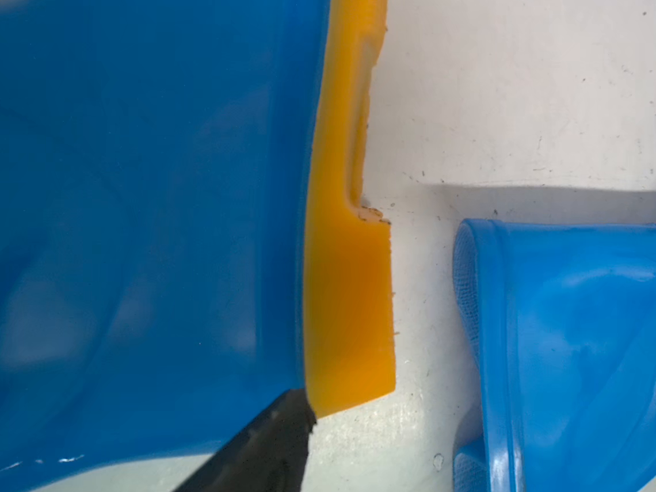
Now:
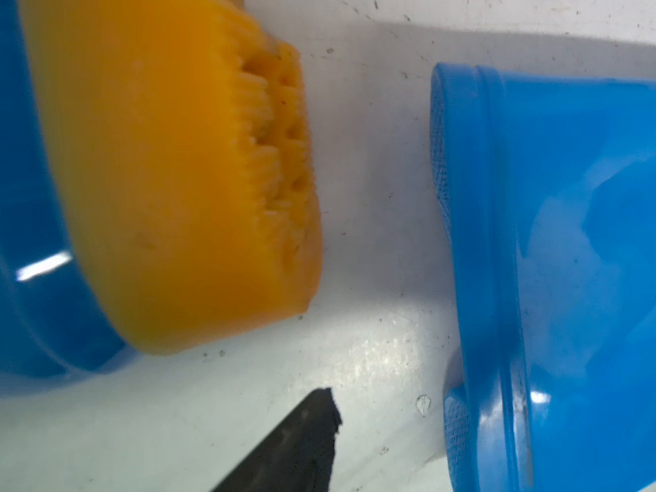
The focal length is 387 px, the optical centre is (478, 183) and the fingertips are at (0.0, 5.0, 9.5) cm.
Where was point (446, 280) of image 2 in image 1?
[458, 363]
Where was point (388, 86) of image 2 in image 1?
[427, 225]
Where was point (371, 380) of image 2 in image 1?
[403, 442]
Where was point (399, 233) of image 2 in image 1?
[429, 328]
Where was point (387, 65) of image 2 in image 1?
[427, 212]
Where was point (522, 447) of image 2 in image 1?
[520, 484]
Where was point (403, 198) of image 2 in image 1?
[432, 303]
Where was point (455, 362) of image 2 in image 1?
[463, 426]
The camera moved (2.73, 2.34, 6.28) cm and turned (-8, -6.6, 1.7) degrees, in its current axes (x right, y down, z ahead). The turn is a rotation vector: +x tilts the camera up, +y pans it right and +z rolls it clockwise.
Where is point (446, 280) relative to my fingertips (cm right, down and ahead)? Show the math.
Match in image 1: (458, 363)
Lens distortion: small
Corrected for the turn = (458, 363) rotated by (8, 6.6, -1.7) degrees = (507, 301)
Shift in x = 507 − 446 = 61 px
Pixels from centre = 507 − 478 = 29 px
Depth = (focal length × move right − pixels from centre × move ahead) ÷ shift = (387 × 2.73 − 29 × 6.28) ÷ 61 = (1056.51 − 182.12) ÷ 61 = 874.39 ÷ 61 = 14.3 cm
Right of the camera ≈ -1.2 cm
Down from the camera ≈ 3.4 cm
From the fingertips = (right, down, depth) − fingertips = (-1.2, 3.4, 14.3) − (0.0, 5.0, 9.5) = (-1.2, -1.6, 4.8) cm
Would the fingertips close on that exact spot? no
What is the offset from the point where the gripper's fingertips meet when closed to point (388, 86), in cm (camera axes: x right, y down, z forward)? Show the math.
Match in image 1: (427, 225)
Lens distortion: small
Corrected for the turn = (427, 225) rotated by (8, 6.6, -1.7) degrees = (473, 171)
Shift in x = 473 − 388 = 85 px
Pixels from centre = 473 − 478 = -5 px
Depth = (focal length × move right − pixels from centre × move ahead) ÷ shift = (387 × 2.73 − (-5) × 6.28) ÷ 85 = (1056.51 − (-31.4)) ÷ 85 = 1087.91 ÷ 85 = 12.8 cm
Right of the camera ≈ -3.0 cm
Down from the camera ≈ -3.0 cm
From the fingertips = (right, down, depth) − fingertips = (-3.0, -3.0, 12.8) − (0.0, 5.0, 9.5) = (-3.0, -8.0, 3.3) cm
Would the fingertips close on that exact spot? no
